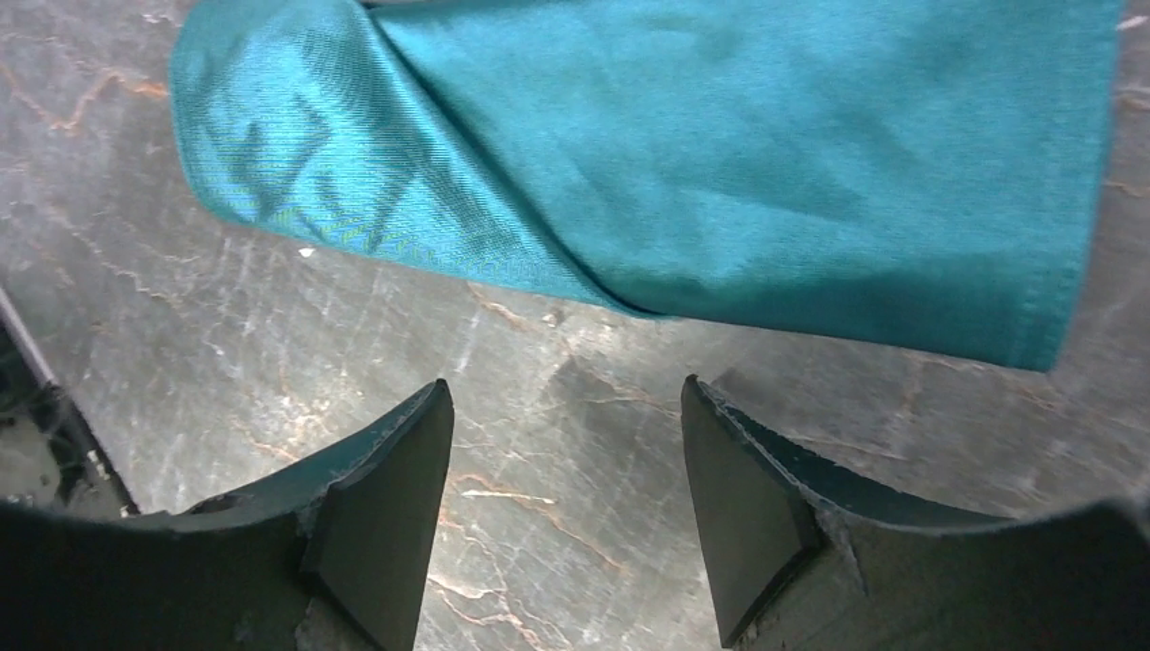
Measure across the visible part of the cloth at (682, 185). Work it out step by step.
Physical size ≈ 24.2 cm
Edge pixels: (190, 185), (1099, 185)
Apparent size = 1099 - 190 = 909 px
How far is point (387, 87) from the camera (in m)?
0.167
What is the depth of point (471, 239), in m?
0.163
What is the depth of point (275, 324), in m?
0.229
